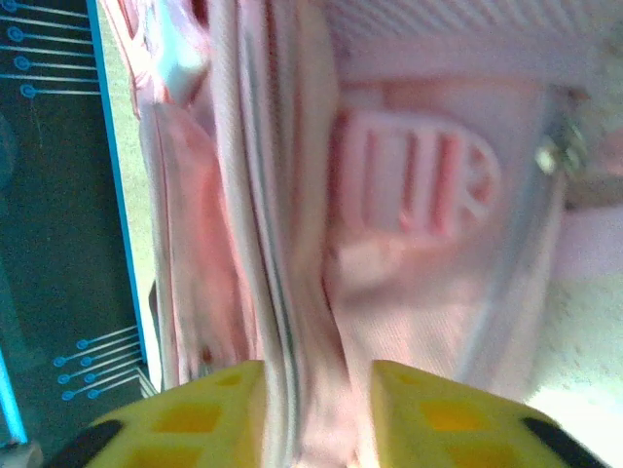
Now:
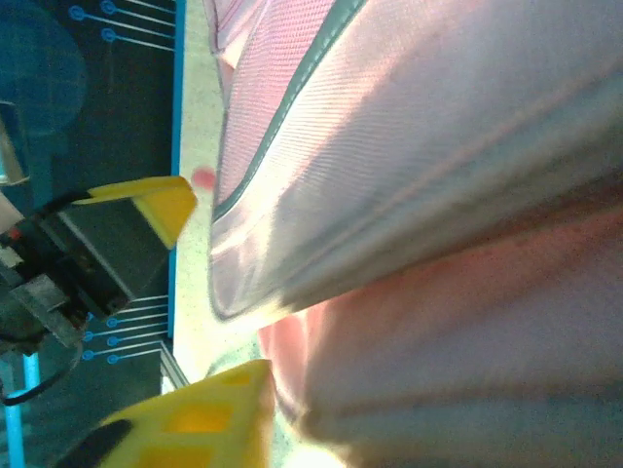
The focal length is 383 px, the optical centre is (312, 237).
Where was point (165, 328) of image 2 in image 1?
[140, 355]
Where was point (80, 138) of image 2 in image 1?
[19, 198]
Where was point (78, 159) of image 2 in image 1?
[21, 218]
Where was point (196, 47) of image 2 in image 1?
[120, 97]
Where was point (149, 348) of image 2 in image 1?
[127, 376]
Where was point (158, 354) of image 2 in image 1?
[136, 380]
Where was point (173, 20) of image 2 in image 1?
[94, 63]
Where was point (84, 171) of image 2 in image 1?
[29, 227]
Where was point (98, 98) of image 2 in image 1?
[30, 155]
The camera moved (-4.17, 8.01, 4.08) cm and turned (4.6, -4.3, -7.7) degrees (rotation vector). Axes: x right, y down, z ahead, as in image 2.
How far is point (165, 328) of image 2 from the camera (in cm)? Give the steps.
Same point in image 1: (140, 355)
Lens distortion: small
With the camera's turn undone = (140, 355) rotated by (-4.6, 4.3, 7.7) degrees = (154, 363)
Parallax in y = 363 − 328 = 35 px
Pixels from centre = 363 − 237 = 126 px
Depth = (focal length × move down − pixels from centre × move ahead) / parallax = (383 × 8.01 − 126 × 4.08) / 35 = (3067.83 − 514.08) / 35 = 2553.75 / 35 = 73.0 cm
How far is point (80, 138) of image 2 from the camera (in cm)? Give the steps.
Same point in image 1: (19, 198)
Lens distortion: small
With the camera's turn undone = (19, 198) rotated by (-4.6, 4.3, 7.7) degrees = (70, 195)
Parallax in y = 195 − 138 = 57 px
Pixels from centre = 195 − 237 = -42 px
Depth = (focal length × move down − pixels from centre × move ahead) / parallax = (383 × 8.01 − (-42) × 4.08) / 57 = (3067.83 − (-171.36)) / 57 = 3239.19 / 57 = 56.8 cm
